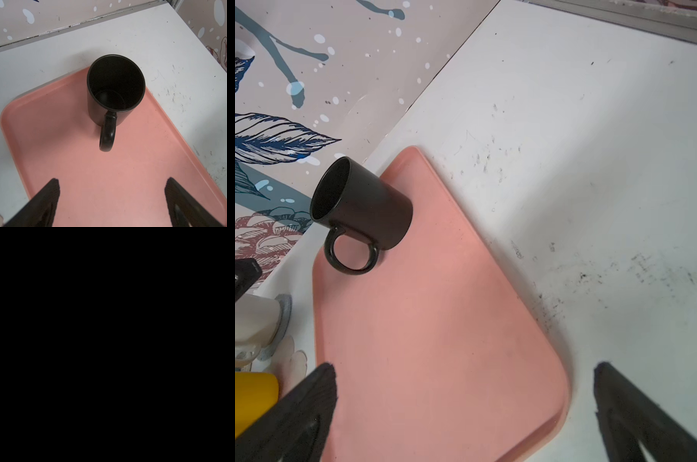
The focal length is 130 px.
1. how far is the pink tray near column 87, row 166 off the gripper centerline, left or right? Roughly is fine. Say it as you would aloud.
Four centimetres to the left
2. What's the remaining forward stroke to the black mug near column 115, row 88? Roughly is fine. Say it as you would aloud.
Eighteen centimetres
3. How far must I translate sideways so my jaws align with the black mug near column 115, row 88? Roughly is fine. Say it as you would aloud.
One centimetre to the right
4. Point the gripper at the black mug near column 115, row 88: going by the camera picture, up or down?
Up
